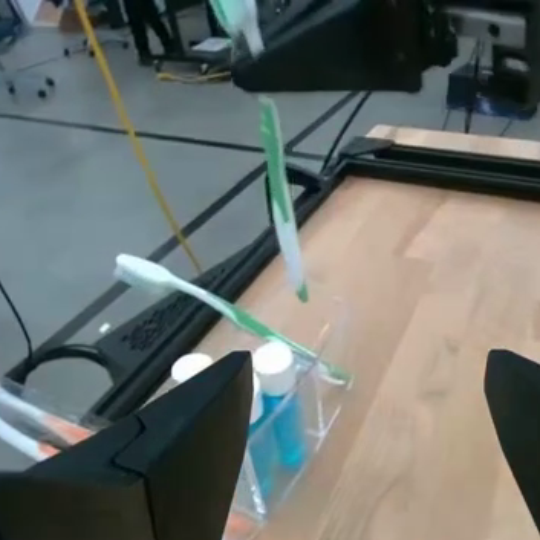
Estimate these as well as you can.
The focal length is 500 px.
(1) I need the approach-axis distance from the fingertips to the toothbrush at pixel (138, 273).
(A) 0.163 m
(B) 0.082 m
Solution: A
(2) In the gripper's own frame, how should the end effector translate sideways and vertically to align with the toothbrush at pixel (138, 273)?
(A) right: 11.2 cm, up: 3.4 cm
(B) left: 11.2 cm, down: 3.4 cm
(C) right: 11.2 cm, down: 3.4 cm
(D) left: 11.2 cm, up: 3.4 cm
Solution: B
